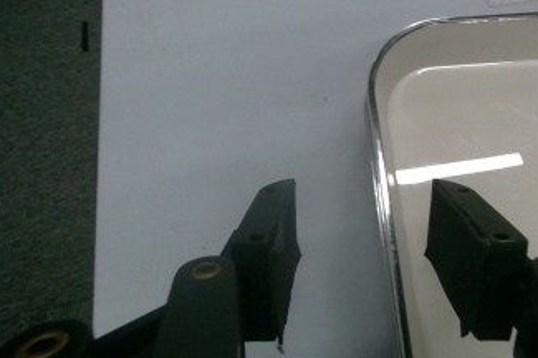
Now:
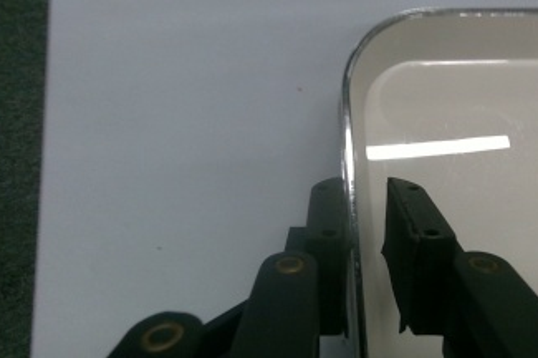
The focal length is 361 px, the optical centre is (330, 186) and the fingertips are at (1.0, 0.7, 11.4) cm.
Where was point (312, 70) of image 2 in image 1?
[334, 81]
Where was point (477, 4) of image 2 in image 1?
[484, 12]
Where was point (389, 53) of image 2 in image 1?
[407, 61]
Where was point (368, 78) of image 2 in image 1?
[389, 85]
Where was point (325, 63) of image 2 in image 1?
[346, 74]
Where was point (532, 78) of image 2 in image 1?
out of view
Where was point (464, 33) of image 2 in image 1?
[478, 38]
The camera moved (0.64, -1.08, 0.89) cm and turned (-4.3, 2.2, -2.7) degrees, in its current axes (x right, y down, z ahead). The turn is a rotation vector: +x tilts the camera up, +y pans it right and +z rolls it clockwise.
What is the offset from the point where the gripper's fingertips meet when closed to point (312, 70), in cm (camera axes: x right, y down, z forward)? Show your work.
Same point in image 1: (334, 81)
Lens distortion: small
Corrected for the turn = (334, 81) rotated by (4.3, -2.2, 2.7) degrees = (326, 51)
Shift in y = 51 - 70 = -19 px
Pixels from centre = 51 - 186 = -135 px
Depth = (focal length × move down - pixels from centre × move ahead) / shift = (361 × (-1.08) - (-135) × 0.89) / (-19) = (-389.88 - (-120.15)) / (-19) = -269.73 / (-19) = 14.2 cm
Right of the camera = (x - centre x) × depth / focal length = (312 - 330) × 14.2 / 361 = -0.7 cm
Down from the camera = (y - centre y) × depth / focal length = (70 - 186) × 14.2 / 361 = -4.6 cm
From the fingertips = (right, down, depth) - fingertips = (-0.7, -4.6, 14.2) - (1.0, 0.7, 11.4) = (-1.7, -5.3, 2.8) cm
Would the fingertips close on that exact spot? no
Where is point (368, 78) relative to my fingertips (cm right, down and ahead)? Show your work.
Same point in image 1: (389, 85)
Lens distortion: small
Corrected for the turn = (389, 85) rotated by (4.3, -2.2, 2.7) degrees = (381, 58)
Shift in y = 58 - 78 = -20 px
Pixels from centre = 58 - 186 = -128 px
Depth = (focal length × move down - pixels from centre × move ahead) / shift = (361 × (-1.08) - (-128) × 0.89) / (-20) = (-389.88 - (-113.92)) / (-20) = -275.96 / (-20) = 13.8 cm
Right of the camera = (x - centre x) × depth / focal length = (368 - 330) × 13.8 / 361 = 1.5 cm
Down from the camera = (y - centre y) × depth / focal length = (78 - 186) × 13.8 / 361 = -4.1 cm
From the fingertips = (right, down, depth) - fingertips = (1.5, -4.1, 13.8) - (1.0, 0.7, 11.4) = (0.5, -4.8, 2.4) cm
Would the fingertips close on that exact spot? no
